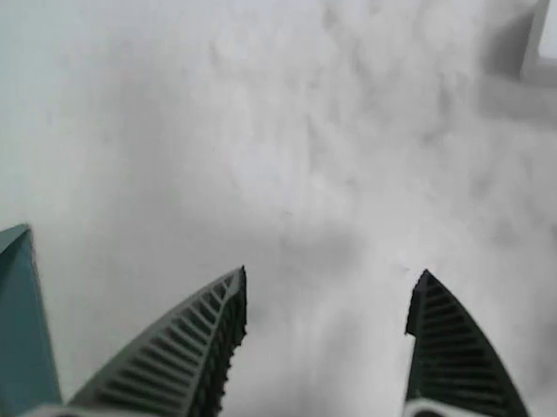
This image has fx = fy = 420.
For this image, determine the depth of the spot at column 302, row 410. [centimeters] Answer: About 16.2 centimeters from the camera.
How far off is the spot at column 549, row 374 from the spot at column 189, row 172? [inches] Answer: Around 5.9 inches, point to point.
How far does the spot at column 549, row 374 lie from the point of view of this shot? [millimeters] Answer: 139 millimeters, roughly.
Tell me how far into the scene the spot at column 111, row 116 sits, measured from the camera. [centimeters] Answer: The camera is 19.6 centimeters from the spot at column 111, row 116.
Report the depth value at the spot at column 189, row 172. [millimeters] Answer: About 182 millimeters from the camera.
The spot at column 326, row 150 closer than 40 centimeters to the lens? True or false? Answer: True
